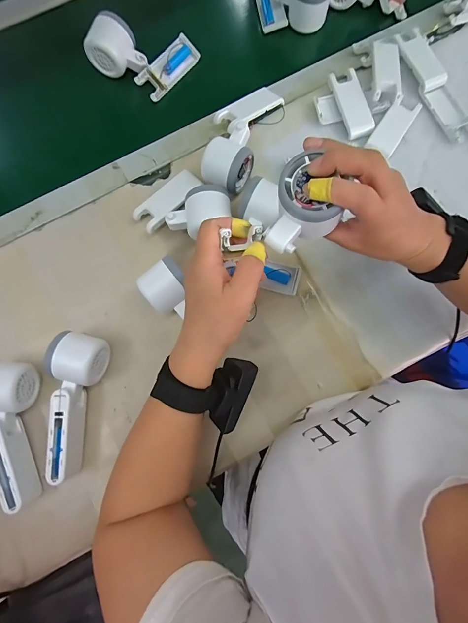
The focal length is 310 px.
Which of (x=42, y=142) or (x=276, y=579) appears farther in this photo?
(x=42, y=142)

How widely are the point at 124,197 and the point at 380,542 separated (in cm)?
45.9

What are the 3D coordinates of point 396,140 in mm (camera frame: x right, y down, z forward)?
(228, -239, 435)

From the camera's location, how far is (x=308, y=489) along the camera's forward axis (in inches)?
9.10

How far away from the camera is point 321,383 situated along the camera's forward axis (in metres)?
0.40

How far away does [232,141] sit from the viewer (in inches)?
15.91

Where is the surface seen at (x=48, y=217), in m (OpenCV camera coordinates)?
(-0.259, -0.131, 0.435)

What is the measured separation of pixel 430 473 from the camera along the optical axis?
211 millimetres

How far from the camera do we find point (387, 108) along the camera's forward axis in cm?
43.9

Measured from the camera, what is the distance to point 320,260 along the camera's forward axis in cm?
41.9

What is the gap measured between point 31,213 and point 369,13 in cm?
59.8

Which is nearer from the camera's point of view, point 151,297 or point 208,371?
point 208,371

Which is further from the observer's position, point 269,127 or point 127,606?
point 269,127

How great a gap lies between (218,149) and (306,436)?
35.5 centimetres

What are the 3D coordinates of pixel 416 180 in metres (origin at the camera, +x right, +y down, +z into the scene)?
(0.252, -0.181, 0.430)

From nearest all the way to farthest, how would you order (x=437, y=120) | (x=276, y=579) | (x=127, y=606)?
(x=276, y=579) → (x=127, y=606) → (x=437, y=120)

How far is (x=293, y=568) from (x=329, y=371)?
239 mm

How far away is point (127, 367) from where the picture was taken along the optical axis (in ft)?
1.34

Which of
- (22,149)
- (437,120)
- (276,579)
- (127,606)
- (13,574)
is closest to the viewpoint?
(276,579)

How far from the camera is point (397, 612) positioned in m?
0.15

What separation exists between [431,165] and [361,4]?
0.29 metres

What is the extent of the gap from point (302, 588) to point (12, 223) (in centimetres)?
51.4

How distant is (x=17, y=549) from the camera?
367 millimetres
